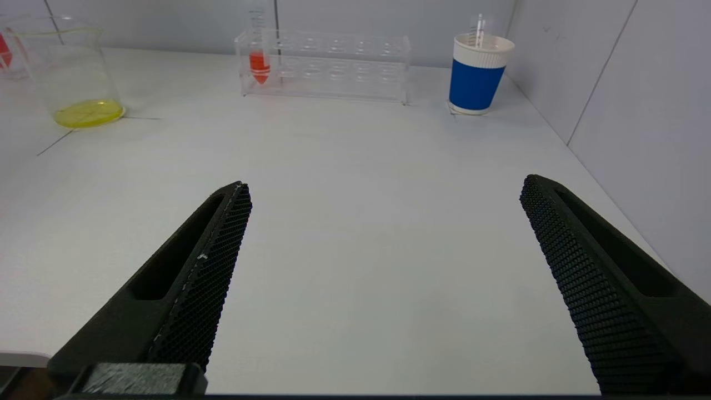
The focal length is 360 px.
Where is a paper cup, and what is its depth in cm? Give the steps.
Position in the image: (480, 63)
Edges: (477, 114), (484, 36)
Apparent size = sqrt((484 - 477)**2 + (114 - 36)**2) = 78 px
True size ~ 10.7 cm
Depth = focal length * true size / apparent size = 360 * 10.7 / 78 = 49.4 cm
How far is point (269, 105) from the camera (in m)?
0.493
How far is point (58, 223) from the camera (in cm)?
29.7
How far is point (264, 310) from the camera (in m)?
0.243
